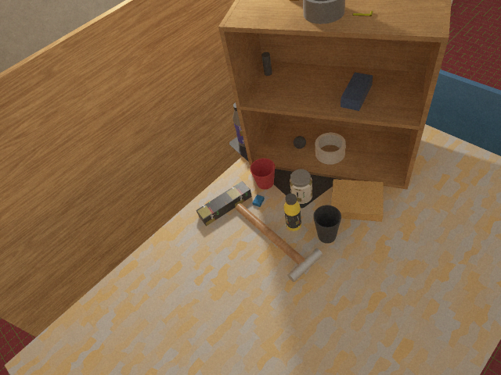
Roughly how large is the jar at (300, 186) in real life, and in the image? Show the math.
True size ≈ 10.6 cm
Endpoints: (300, 169), (300, 203)
Apparent size = 203 - 169 = 34 px
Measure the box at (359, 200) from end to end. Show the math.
True size ≈ 14.3 cm
Endpoints: (332, 198), (383, 202)
Apparent size = √((383 - 332)² + (202 - 198)²) = 51 px
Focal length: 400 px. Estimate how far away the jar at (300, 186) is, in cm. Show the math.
Distance = focal length × true size / apparent size = 400 × 10.6 / 34 = 124.7 cm
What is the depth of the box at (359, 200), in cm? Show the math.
Distance = focal length × true size / apparent size = 400 × 14.3 / 51 = 112.2 cm
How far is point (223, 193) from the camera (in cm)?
124.1
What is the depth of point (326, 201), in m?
1.214
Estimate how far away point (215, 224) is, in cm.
122.0
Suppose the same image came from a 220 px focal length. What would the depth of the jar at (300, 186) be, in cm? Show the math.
Distance = focal length × true size / apparent size = 220 × 10.6 / 34 = 68.6 cm
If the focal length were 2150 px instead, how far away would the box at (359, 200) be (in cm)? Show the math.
Distance = focal length × true size / apparent size = 2150 × 14.3 / 51 = 602.8 cm
